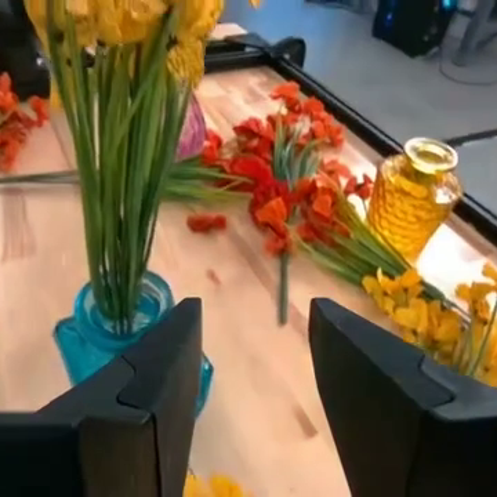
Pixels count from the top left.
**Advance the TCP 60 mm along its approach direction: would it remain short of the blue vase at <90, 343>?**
yep

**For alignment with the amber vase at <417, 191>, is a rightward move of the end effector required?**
yep

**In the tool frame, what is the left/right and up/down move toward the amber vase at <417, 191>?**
right by 150 mm, down by 34 mm

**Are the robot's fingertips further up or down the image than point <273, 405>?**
up

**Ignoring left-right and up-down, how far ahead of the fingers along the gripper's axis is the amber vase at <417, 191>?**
267 mm

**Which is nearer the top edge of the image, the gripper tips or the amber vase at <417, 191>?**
the amber vase at <417, 191>

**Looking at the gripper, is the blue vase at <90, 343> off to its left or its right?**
left

